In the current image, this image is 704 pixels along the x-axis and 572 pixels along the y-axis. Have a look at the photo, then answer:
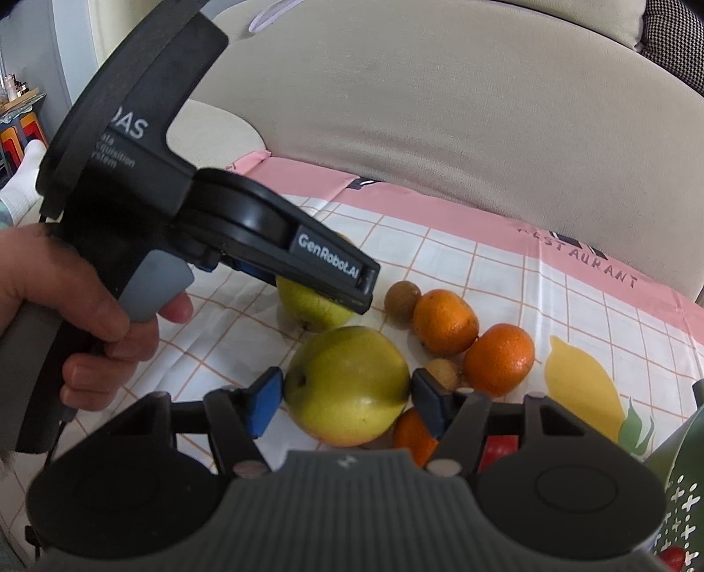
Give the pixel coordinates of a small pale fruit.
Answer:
(442,372)

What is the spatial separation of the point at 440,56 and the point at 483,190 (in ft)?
0.612

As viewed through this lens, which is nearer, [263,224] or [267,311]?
[263,224]

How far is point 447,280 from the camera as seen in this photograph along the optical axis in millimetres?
268

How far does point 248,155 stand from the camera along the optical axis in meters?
0.477

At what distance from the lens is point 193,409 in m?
0.083

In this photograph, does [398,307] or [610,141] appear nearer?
[398,307]

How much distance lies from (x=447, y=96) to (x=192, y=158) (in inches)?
14.22

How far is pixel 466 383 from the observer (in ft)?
0.631

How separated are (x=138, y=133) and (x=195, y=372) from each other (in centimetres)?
17.8

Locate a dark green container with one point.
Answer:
(679, 484)

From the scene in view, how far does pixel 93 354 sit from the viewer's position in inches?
3.96

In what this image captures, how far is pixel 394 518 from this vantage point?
0.040m

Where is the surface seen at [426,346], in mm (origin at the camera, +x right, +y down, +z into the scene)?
(55, 36, 223)

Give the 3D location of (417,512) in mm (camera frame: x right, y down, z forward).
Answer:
(11, 33, 42)

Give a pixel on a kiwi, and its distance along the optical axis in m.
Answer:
(401, 298), 0.230 m

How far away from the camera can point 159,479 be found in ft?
0.159

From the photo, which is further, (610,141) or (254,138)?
(254,138)

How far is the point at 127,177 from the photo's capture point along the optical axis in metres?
0.071

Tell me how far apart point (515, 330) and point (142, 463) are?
7.68 inches
